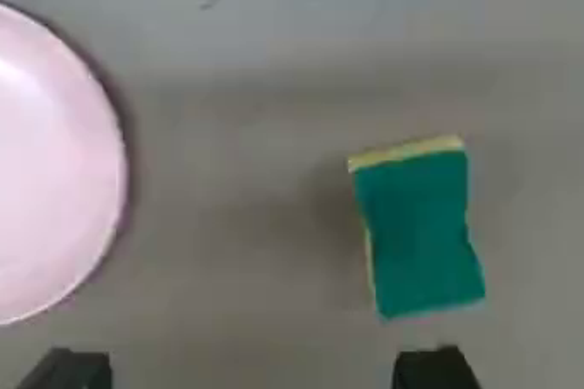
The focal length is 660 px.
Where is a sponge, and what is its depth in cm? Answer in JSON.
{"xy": [408, 185], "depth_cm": 39.4}
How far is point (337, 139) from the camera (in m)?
0.409
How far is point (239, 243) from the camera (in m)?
0.421
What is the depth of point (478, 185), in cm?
42.0
